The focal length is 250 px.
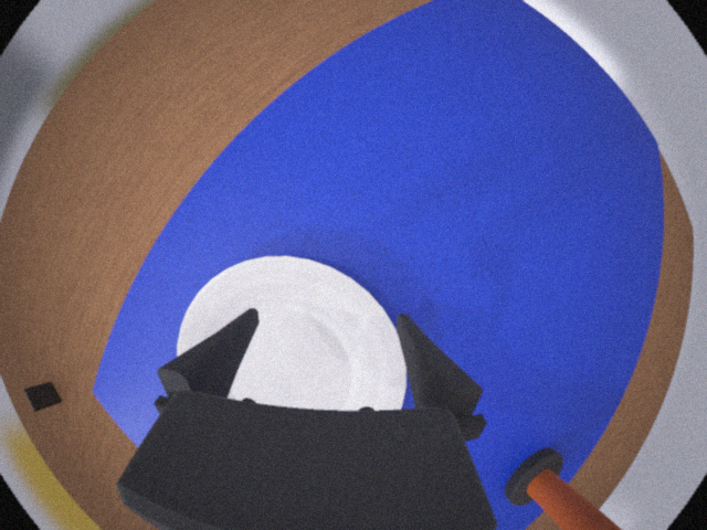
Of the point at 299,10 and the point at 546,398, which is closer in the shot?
the point at 546,398

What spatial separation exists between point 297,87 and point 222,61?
1.769 meters

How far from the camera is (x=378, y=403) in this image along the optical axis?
18.6cm

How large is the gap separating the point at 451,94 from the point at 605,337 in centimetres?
37.7

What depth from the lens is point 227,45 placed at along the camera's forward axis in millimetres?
1212

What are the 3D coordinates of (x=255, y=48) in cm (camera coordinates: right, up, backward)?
(-67.3, 149.5, -121.4)

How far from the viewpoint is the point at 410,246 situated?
0.698 feet

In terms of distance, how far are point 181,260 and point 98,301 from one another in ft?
5.463

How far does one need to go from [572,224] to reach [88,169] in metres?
2.526

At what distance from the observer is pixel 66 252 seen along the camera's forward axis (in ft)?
3.340

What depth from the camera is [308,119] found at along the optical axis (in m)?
0.220

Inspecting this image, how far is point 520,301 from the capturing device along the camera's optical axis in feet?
0.701

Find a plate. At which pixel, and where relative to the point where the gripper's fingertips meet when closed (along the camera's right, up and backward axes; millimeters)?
[303,336], offset (-25, -24, -48)

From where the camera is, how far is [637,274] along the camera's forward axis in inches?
9.06

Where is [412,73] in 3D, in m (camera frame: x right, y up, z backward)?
(0.069, 0.223, -0.232)

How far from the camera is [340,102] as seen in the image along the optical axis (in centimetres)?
22.3

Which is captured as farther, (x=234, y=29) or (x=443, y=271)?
(x=234, y=29)

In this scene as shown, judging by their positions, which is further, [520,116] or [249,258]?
[520,116]
